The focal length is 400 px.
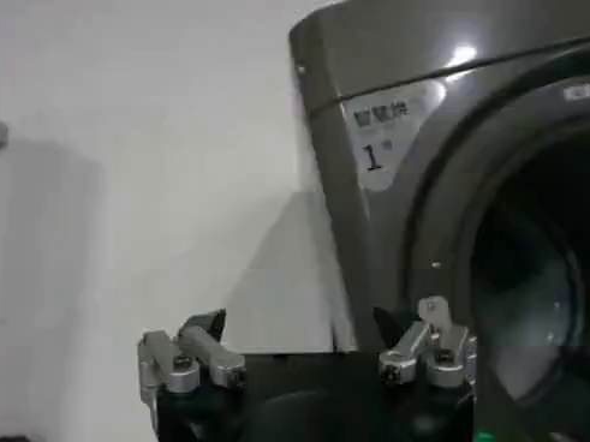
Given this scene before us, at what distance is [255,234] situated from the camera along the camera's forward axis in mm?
1059

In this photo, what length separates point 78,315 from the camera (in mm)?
1011

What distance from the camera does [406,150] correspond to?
18.52 inches

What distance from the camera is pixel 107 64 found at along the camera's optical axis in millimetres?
1184

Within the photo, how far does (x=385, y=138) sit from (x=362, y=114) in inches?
1.57

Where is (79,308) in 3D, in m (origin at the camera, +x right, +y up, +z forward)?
(-0.562, -0.227, 1.015)

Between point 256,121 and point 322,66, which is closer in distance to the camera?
point 322,66

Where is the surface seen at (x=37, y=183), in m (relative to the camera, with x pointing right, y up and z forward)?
(-0.727, 0.107, 1.098)

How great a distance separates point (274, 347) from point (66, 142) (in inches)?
32.59

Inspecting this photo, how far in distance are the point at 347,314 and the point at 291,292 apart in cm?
55.6

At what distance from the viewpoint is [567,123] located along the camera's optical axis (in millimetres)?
478

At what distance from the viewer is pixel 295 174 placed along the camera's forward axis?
3.604 feet

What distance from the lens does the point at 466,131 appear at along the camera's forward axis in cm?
47.5

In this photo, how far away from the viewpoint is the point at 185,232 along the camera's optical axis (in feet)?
3.482

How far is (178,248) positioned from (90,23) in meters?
0.778

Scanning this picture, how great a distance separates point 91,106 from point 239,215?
559mm

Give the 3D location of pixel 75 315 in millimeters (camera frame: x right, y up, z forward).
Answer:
(-573, -246, 1011)

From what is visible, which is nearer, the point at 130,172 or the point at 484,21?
the point at 484,21

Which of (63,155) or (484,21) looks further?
(63,155)

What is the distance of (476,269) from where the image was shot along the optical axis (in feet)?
1.582

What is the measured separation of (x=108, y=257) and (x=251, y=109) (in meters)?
0.569
